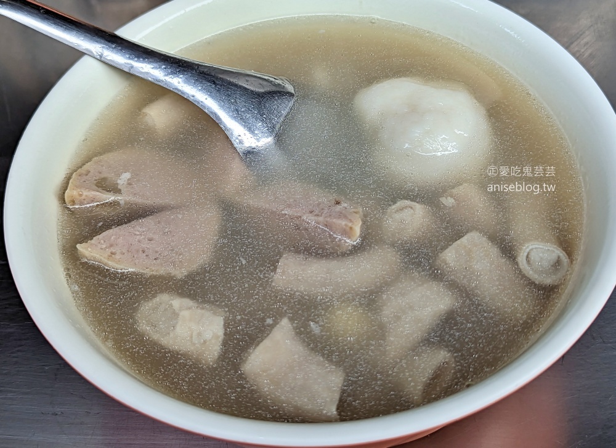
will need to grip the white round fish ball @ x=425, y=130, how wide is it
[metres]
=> 0.040 m
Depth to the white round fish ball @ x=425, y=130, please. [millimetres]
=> 207 mm
